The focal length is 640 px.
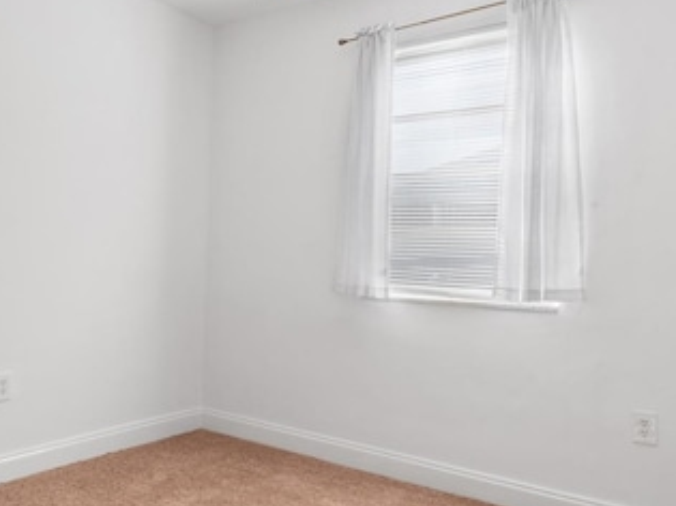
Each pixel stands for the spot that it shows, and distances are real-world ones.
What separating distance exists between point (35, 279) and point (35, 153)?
0.60 meters

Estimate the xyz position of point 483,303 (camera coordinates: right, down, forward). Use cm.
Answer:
(62, 22, 296)

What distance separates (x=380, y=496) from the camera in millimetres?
2936

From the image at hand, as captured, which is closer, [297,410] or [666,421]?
[666,421]

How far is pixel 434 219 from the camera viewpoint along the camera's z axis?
10.2 feet

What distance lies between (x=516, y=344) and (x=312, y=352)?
1.06 meters

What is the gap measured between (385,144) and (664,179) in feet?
3.79

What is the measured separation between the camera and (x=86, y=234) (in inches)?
122

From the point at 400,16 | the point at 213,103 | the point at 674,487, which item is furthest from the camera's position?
the point at 213,103

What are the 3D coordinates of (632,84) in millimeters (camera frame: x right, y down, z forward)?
(1115, -656, 2727)

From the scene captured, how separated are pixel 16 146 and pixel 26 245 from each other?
0.46 m

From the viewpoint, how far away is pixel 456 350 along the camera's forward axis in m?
3.06

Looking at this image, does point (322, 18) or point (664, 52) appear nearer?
point (664, 52)

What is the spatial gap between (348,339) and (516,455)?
932 millimetres

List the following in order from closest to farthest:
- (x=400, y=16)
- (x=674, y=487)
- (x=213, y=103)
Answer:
(x=674, y=487) < (x=400, y=16) < (x=213, y=103)

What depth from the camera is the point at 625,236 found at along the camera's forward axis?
8.93 ft

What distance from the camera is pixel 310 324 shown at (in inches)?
137

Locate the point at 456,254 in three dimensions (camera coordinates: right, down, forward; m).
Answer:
(0.52, 0.01, 3.06)

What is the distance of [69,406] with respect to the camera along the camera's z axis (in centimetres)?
301

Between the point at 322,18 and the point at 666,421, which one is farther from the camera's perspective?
the point at 322,18

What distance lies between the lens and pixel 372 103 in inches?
127

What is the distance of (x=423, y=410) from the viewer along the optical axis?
10.3ft

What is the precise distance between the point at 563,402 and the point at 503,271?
0.59 meters
